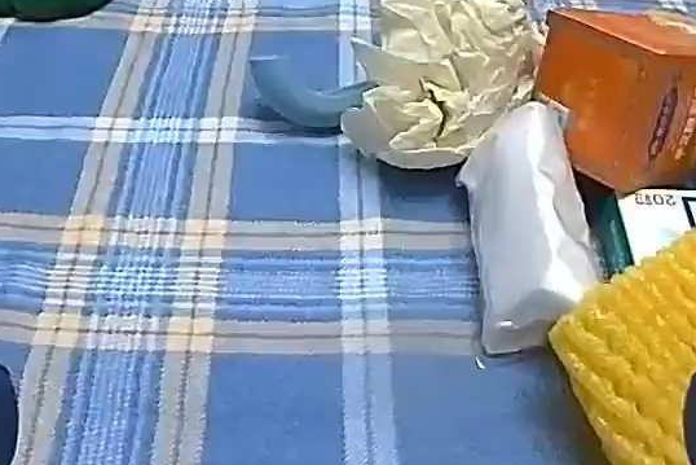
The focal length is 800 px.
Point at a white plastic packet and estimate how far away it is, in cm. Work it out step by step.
Position in the image: (529, 241)
Endpoints: (471, 233), (586, 218)
Span in pixels = √((586 - 471)² + (233 - 218)²) = 116 px
True span ≈ 3.2 cm
Depth = focal length × true span / span in pixels = 800 × 3.2 / 116 = 22.1 cm
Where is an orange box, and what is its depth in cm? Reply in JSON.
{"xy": [633, 92], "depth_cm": 21.9}
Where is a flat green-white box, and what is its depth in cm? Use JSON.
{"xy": [665, 215], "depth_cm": 22.2}
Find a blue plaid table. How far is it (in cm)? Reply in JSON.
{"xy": [174, 289], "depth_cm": 22.0}
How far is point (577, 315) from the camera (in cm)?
17.1
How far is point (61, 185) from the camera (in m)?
0.25
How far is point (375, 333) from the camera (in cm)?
21.2
